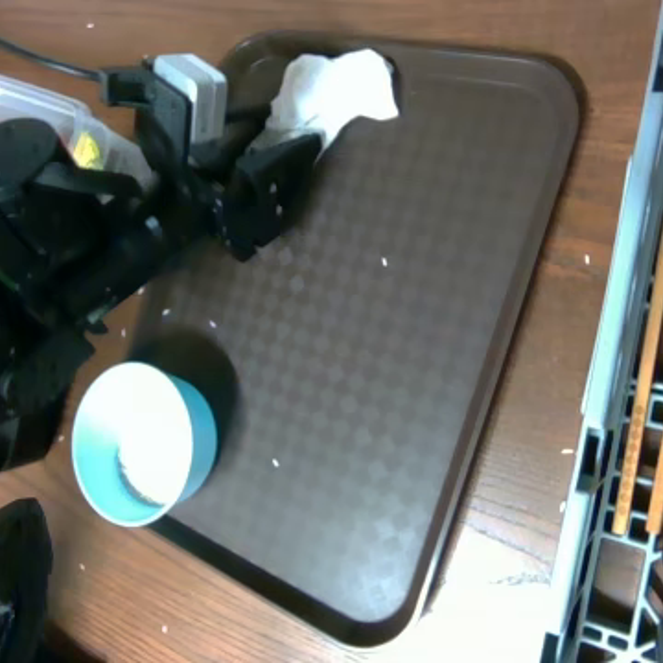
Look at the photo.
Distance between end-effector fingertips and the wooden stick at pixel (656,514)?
45 mm
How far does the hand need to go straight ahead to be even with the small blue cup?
336 mm
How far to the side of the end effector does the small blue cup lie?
180 mm left
